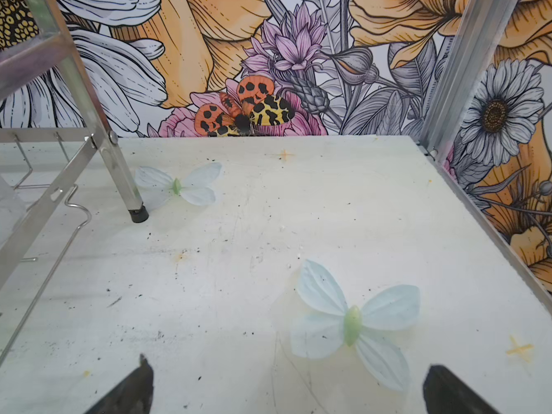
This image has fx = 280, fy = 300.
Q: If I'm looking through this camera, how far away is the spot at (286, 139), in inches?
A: approx. 16.6 inches
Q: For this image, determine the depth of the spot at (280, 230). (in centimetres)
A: approx. 28.2 centimetres
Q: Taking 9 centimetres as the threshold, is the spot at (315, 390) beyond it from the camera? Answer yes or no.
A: yes
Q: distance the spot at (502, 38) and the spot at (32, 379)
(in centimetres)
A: approx. 55.9 centimetres
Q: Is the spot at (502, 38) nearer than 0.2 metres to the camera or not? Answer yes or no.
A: no
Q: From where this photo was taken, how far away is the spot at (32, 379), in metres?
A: approx. 0.183 metres
